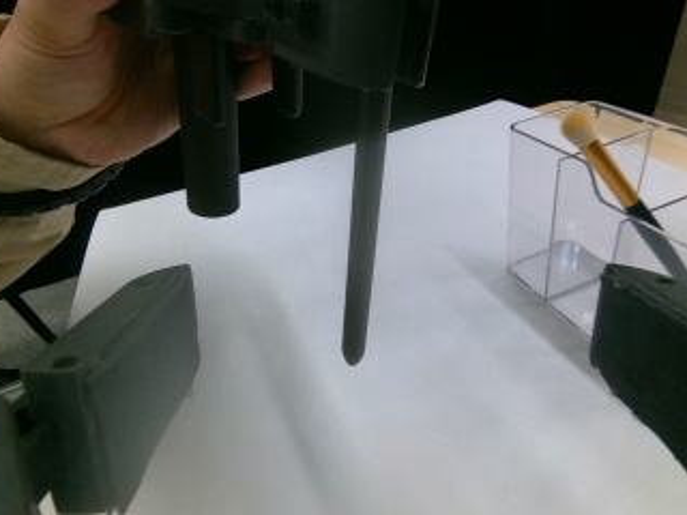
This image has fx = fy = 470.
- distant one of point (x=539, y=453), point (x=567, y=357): Point (x=567, y=357).
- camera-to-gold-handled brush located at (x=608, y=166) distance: 7.4 inches.
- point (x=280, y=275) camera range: 13.9 inches.
